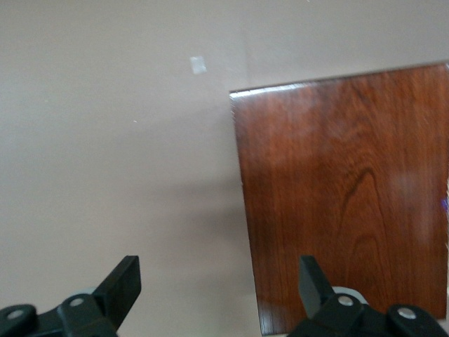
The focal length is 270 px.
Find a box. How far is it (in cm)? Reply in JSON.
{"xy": [337, 197], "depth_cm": 34.2}
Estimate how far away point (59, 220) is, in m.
0.585
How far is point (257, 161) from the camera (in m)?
0.336
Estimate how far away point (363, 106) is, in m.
0.320
